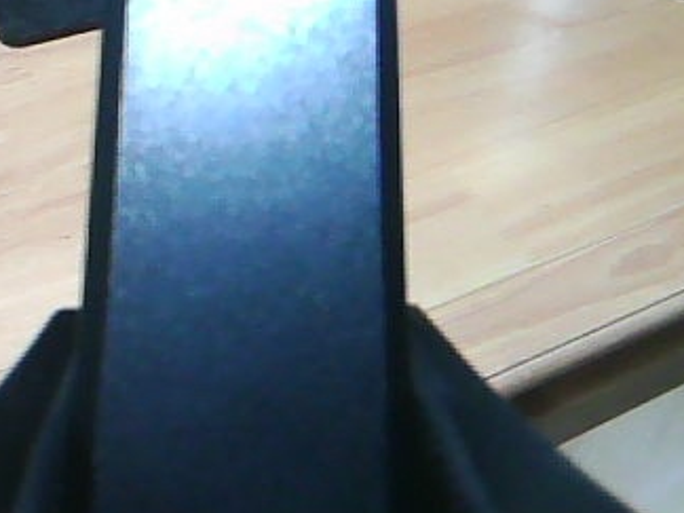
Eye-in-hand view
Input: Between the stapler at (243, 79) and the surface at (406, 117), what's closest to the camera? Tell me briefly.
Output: The closer one is the stapler at (243, 79).
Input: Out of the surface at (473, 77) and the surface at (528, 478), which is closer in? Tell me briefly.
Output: The nearer one is the surface at (528, 478).
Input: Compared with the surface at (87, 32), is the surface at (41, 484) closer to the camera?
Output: yes
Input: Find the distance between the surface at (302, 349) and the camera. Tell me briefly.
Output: 99 mm from the camera.
